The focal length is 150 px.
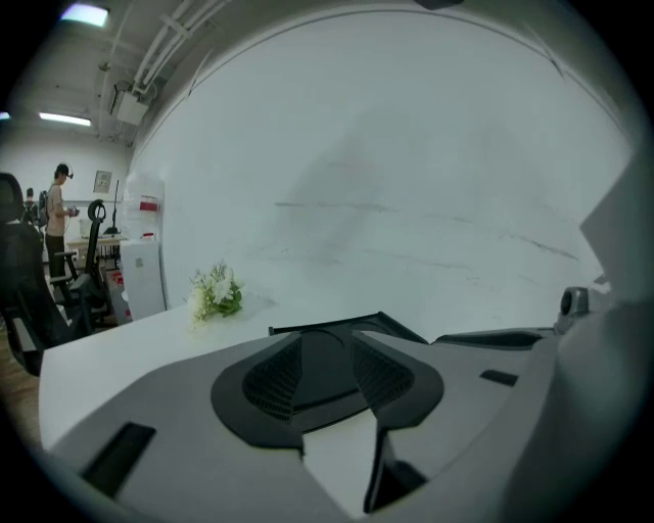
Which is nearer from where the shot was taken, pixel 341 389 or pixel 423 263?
pixel 341 389

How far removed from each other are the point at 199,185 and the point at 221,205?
237 millimetres

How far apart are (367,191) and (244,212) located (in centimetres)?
38.9

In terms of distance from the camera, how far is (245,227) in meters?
0.470

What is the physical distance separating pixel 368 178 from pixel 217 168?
0.606m

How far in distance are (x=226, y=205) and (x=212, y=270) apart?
0.854 ft

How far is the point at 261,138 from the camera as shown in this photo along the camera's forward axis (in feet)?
1.373

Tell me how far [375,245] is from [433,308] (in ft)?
0.683

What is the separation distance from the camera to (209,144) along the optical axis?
1.696 feet

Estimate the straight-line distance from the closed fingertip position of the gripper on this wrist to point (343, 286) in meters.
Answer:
0.275

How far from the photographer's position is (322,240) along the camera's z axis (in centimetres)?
38.8

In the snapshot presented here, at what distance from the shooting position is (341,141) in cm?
34.1

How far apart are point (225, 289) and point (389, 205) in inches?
17.66

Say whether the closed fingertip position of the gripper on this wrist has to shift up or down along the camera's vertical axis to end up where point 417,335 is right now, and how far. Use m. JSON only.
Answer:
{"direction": "down", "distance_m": 0.085}

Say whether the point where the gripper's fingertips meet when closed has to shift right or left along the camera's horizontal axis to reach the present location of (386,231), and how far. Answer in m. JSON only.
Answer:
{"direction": "right", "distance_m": 0.129}

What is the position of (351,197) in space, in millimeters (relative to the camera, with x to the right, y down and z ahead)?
(58, -148, 353)

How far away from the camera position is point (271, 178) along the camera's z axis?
41.9 centimetres

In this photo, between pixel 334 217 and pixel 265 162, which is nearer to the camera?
pixel 334 217

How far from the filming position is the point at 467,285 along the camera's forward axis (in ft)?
0.926

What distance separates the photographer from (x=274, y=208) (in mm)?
426

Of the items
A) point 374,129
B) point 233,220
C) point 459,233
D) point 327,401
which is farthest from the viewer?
point 233,220

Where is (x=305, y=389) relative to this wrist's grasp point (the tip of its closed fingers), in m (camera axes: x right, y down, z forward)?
(-0.033, 0.094, 0.033)

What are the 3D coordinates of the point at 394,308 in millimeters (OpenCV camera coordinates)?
(165, 120, 346)

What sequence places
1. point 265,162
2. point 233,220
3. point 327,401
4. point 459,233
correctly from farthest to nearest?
1. point 233,220
2. point 265,162
3. point 459,233
4. point 327,401

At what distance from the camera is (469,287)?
281 millimetres

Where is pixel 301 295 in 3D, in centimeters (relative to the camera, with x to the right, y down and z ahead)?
(-7.0, 10.3, 42.5)
